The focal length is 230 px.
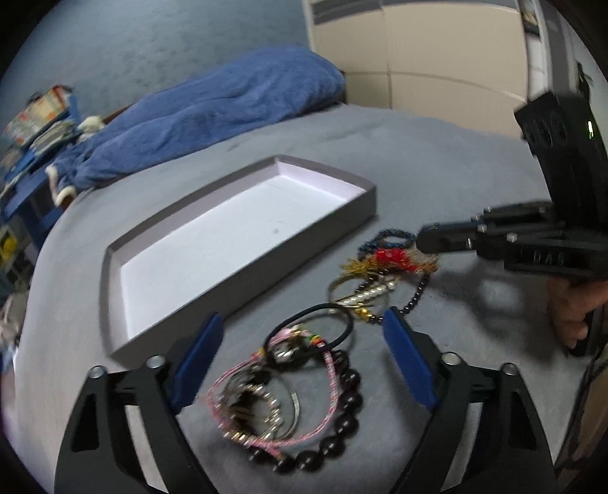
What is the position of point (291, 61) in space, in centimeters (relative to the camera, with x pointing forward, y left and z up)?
(80.5, 5.7, 86.1)

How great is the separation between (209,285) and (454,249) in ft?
0.67

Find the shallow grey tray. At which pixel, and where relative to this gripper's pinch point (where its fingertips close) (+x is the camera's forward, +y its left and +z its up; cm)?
[365,201], offset (9.6, -6.2, 8.5)

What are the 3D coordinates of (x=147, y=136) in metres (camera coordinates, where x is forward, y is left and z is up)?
(0.696, 0.623, 0.456)

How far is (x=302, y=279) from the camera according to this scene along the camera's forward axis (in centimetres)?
19.7

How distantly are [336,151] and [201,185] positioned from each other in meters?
0.28

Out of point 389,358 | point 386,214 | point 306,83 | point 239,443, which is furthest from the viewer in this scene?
point 306,83

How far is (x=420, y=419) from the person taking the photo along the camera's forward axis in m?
0.10

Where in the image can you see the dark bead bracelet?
[342,418]

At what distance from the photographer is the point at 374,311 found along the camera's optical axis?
0.16 metres

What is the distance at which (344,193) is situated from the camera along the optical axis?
10.94 inches

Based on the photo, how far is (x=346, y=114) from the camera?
767 mm

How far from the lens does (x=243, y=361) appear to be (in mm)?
137

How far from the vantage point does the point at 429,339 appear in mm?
81

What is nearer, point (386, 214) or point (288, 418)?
point (288, 418)

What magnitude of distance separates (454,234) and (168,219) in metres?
0.32

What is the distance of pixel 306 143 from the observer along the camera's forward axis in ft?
1.68

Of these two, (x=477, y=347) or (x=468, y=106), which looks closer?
(x=477, y=347)

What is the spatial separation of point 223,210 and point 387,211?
8.37 inches

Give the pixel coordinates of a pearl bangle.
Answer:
(365, 296)
